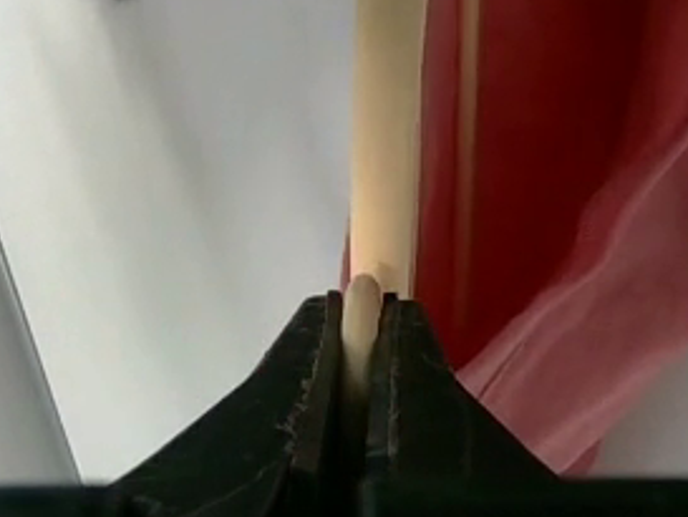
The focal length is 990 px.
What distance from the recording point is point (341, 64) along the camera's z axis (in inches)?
19.68

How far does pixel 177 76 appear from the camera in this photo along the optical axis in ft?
1.903

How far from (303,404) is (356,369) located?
27 millimetres

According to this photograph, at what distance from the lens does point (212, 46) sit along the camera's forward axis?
55.5 centimetres

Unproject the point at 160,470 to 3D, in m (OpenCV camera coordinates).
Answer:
(-0.016, 0.018, 0.088)

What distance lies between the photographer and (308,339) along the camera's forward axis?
127mm

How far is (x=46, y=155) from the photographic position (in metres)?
0.682

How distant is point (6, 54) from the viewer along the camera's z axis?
68.7 centimetres

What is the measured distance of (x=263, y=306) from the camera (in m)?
0.579

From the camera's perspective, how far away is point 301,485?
3.35 inches

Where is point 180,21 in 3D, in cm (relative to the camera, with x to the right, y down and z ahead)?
(-9.4, -13.7, 56.9)

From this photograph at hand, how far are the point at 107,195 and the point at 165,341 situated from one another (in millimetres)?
102

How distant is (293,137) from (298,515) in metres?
0.458

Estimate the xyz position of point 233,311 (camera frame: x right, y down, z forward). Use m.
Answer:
(-0.065, 0.031, 0.596)

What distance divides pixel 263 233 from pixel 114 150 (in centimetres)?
13.4

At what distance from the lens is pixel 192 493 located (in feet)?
0.266
